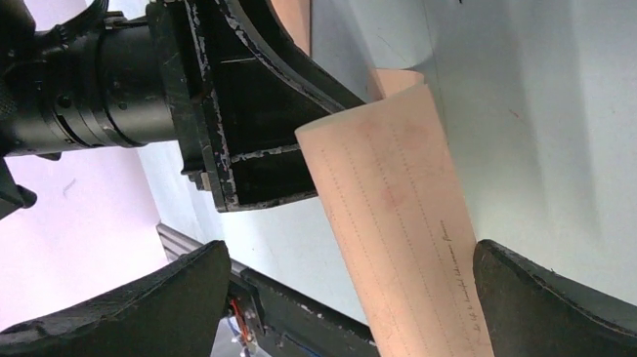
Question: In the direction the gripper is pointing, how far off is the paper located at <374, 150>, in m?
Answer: about 0.014 m

